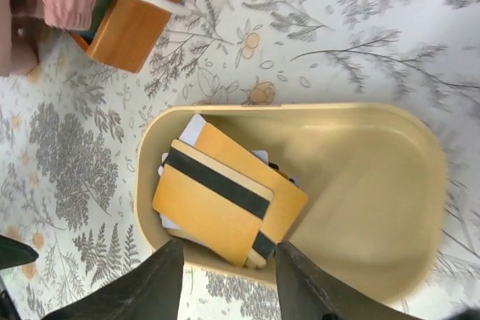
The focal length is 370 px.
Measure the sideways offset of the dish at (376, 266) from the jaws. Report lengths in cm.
Right: 8.4 cm.
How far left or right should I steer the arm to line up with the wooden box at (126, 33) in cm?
Left: 7.7 cm.
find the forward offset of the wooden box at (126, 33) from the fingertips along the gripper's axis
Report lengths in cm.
Around 18.9 cm.
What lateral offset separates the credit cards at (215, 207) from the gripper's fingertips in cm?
Left: 0.9 cm.
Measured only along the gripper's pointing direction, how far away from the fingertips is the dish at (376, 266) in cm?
Around 2.4 cm.
